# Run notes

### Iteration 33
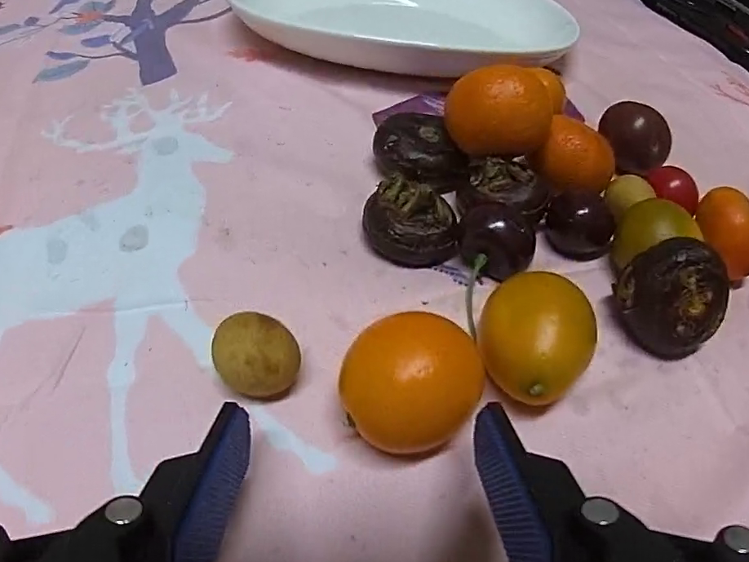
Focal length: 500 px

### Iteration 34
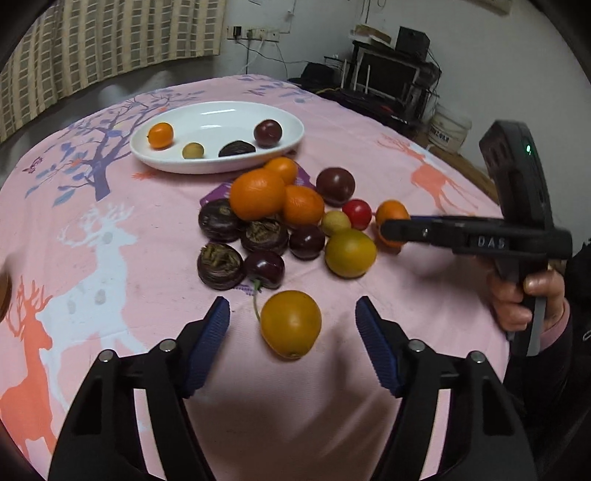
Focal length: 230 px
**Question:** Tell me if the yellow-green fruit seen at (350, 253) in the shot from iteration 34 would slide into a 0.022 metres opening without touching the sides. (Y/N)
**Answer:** N

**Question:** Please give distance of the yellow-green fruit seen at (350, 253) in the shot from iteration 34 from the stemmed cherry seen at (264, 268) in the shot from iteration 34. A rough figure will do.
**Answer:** As the crow flies, the yellow-green fruit seen at (350, 253) in the shot from iteration 34 to the stemmed cherry seen at (264, 268) in the shot from iteration 34 is 0.06 metres.

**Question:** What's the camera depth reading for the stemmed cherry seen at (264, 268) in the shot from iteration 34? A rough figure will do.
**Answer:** The z-distance from the camera to the stemmed cherry seen at (264, 268) in the shot from iteration 34 is 0.15 metres.

